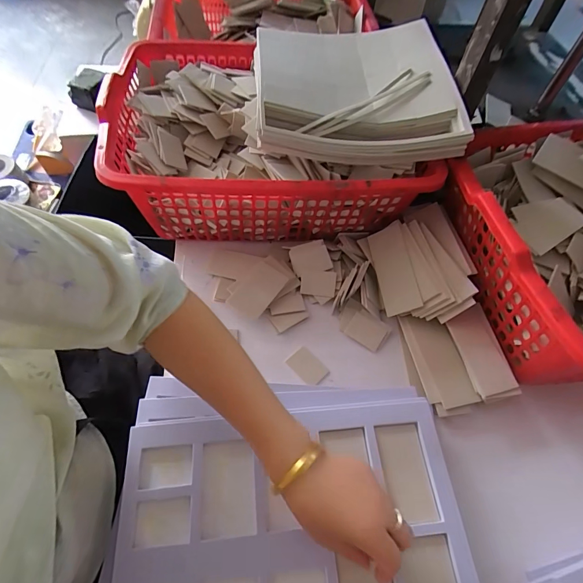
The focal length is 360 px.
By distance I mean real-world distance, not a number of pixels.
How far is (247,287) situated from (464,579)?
1.392ft

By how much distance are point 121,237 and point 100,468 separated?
0.824 ft

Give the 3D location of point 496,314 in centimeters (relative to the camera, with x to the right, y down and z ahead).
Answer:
(28.6, 3.3, 50.4)

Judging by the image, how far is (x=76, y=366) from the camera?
0.499 metres

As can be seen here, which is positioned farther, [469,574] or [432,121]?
[432,121]

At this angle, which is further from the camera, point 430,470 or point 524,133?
point 524,133

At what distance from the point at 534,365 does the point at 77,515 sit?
535 mm

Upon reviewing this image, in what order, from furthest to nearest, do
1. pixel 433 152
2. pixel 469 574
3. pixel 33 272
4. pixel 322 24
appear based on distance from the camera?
pixel 322 24 > pixel 433 152 > pixel 469 574 > pixel 33 272

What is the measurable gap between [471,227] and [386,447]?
326 millimetres

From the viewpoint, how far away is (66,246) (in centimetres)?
25.9

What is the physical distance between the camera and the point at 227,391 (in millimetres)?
324

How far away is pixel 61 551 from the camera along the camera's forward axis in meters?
0.318

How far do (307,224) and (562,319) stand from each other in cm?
34.7

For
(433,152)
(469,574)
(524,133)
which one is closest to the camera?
(469,574)

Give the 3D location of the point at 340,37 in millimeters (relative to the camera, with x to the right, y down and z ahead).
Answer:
(80, -417, 595)

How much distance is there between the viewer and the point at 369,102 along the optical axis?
0.497m

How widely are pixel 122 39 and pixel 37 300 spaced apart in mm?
2568

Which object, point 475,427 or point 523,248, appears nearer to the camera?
point 523,248

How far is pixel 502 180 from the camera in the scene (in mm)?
564

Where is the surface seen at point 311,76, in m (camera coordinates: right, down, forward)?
(0.030, -0.322, 0.541)

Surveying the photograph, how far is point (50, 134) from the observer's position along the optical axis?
4.854 ft

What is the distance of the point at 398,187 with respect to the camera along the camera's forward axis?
1.584 feet

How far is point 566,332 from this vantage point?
372 millimetres
